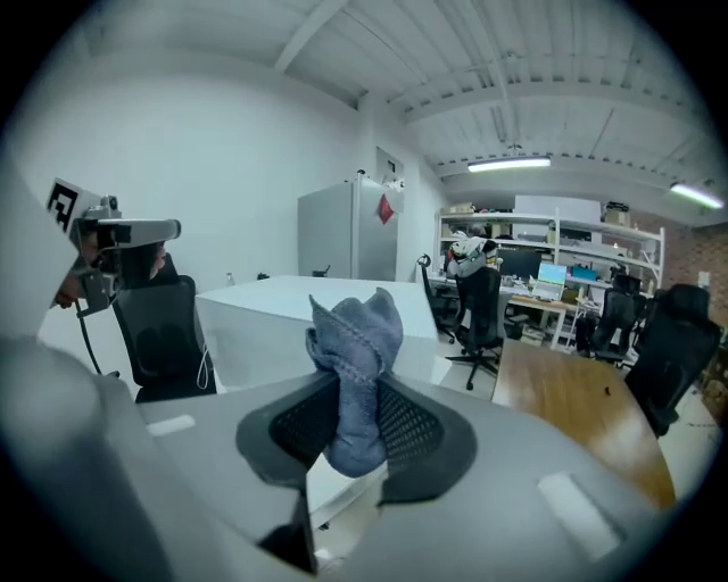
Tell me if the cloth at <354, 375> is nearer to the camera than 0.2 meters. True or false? True
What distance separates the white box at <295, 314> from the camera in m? 0.211 meters
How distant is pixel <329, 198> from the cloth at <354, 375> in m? 1.047 meters
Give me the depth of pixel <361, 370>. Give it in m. 0.094 meters
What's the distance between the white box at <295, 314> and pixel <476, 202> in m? 4.379 meters
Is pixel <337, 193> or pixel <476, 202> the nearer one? Pixel <337, 193>
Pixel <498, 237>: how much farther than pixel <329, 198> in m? 1.500 meters
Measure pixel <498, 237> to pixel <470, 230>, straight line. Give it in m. 0.688 meters
